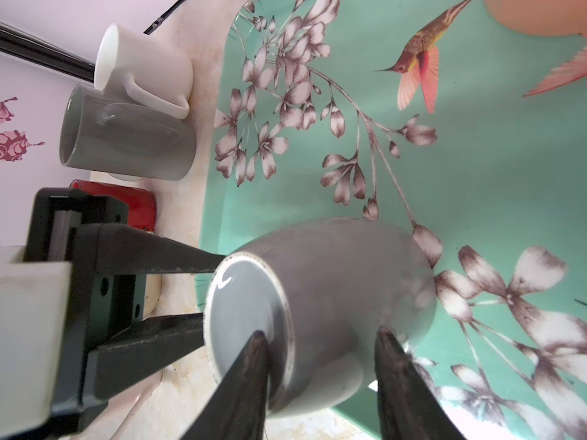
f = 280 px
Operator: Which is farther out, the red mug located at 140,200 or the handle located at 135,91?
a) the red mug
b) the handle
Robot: a
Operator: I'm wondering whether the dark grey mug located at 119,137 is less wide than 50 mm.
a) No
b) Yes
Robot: a
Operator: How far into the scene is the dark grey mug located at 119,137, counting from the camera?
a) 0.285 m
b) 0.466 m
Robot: a
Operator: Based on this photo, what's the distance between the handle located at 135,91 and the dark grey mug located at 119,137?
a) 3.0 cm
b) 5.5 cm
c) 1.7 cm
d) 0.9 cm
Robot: b
